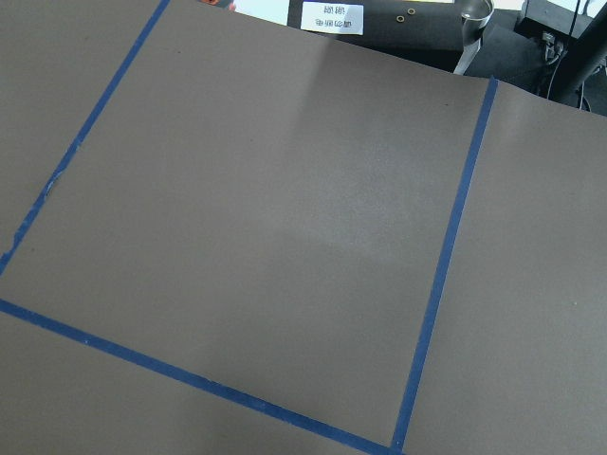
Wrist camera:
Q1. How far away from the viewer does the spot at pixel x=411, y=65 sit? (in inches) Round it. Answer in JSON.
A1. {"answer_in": 20}

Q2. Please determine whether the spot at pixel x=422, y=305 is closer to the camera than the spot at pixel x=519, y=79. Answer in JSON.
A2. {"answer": true}

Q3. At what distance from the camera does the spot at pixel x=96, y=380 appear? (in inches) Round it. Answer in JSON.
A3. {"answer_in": 15}

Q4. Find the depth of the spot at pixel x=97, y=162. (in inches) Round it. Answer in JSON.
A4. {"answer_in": 18}

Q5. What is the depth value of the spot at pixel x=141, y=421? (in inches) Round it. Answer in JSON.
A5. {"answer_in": 15}

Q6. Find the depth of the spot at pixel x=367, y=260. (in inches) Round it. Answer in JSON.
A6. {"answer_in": 17}

